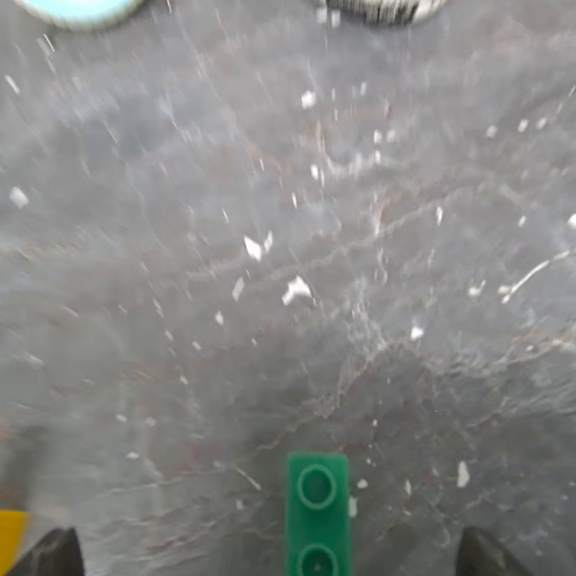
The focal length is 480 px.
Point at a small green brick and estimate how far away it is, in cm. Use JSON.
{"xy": [318, 531], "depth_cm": 11.5}
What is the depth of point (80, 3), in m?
0.222
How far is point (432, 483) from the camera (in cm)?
15.1
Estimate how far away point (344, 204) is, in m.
0.196
